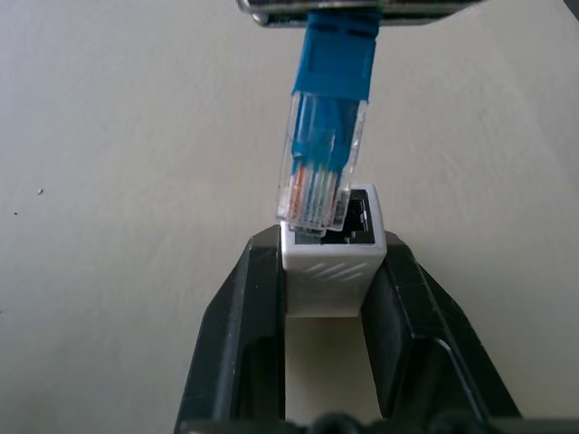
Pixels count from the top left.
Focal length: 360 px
Depth of the white coupler near (x=332, y=256) from the viewer in mm? around 70 mm
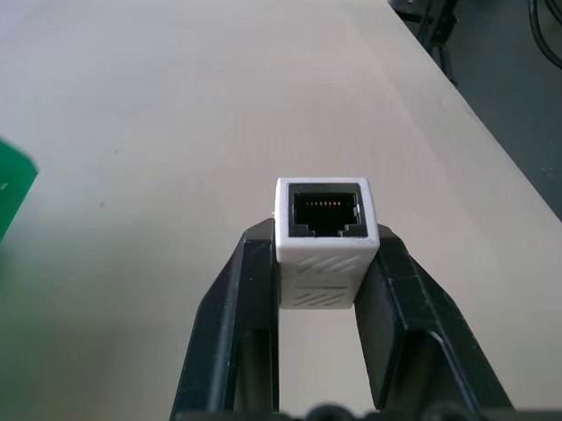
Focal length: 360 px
Depth of point (x=375, y=39) from the viewer in mm? around 313 mm
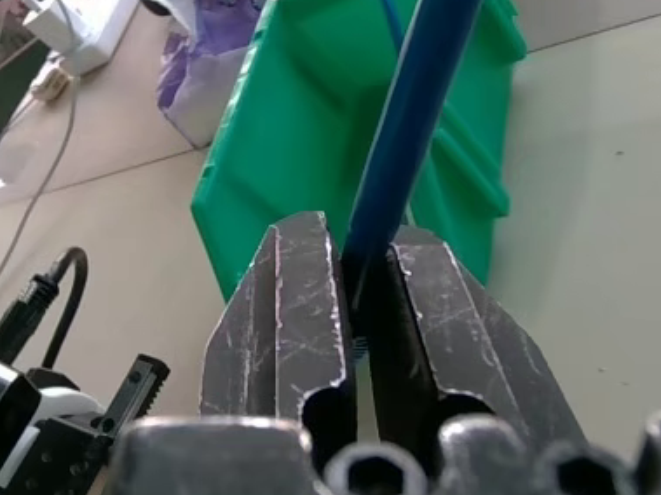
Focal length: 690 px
Depth of point (x=363, y=103) from the viewer in mm? around 398 mm
